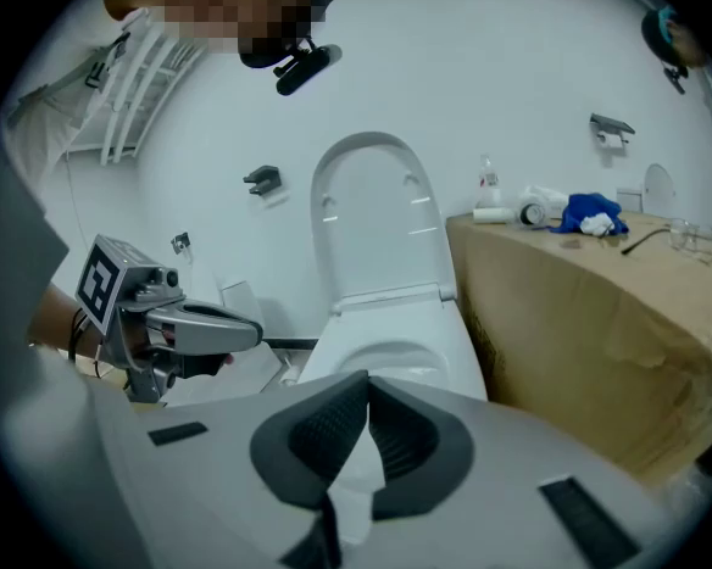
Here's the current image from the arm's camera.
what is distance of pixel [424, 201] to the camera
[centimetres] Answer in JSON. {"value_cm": 46.0}
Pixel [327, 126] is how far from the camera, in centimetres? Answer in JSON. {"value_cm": 65.8}
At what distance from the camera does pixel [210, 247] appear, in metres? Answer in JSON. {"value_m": 1.190}
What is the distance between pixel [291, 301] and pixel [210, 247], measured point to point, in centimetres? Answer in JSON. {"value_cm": 80.9}
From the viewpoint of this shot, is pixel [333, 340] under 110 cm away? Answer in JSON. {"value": true}
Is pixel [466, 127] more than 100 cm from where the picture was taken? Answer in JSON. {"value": false}
